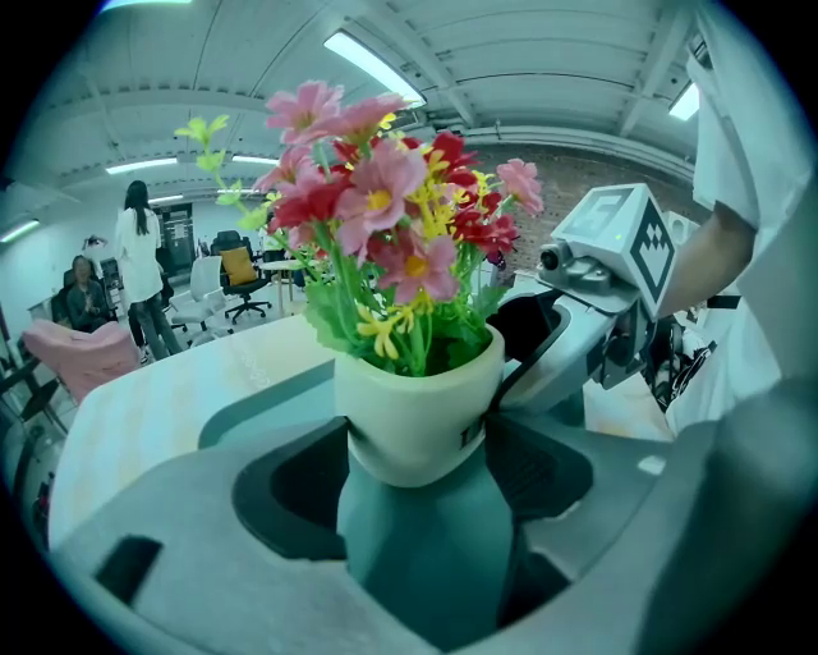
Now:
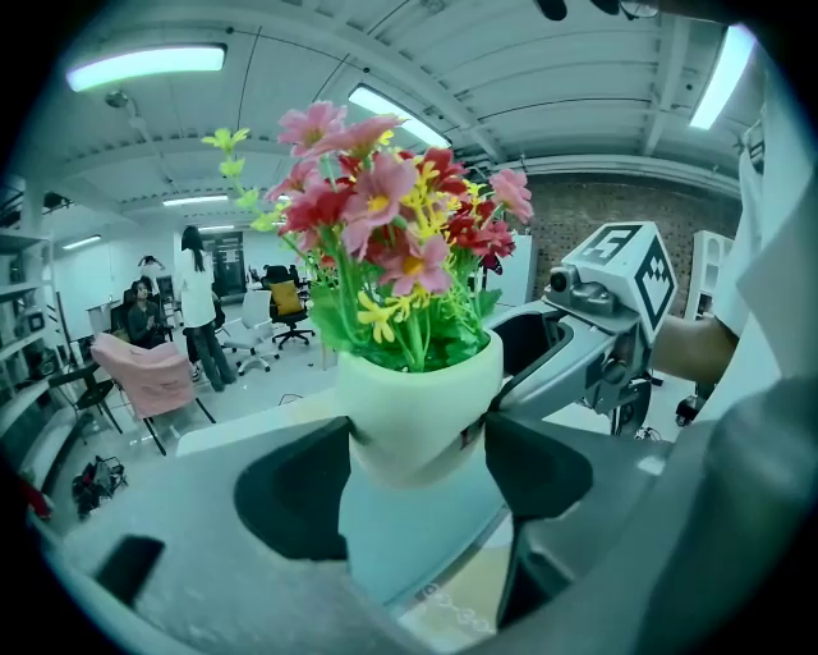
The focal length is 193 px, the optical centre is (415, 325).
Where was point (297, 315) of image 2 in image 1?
[251, 285]
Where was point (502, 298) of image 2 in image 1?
hidden
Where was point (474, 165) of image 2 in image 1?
[447, 128]
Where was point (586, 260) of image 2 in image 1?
moved
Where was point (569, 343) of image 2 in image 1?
moved
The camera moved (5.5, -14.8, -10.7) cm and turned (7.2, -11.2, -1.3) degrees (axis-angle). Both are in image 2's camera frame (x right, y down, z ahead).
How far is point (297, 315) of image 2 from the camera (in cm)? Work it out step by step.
Match in image 1: (251, 285)
Lens distortion: too large to triangulate
Estimated depth: about 256.0 cm
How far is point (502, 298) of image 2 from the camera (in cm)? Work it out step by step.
Match in image 1: hidden, so can't triangulate
Estimated depth: about 235.7 cm
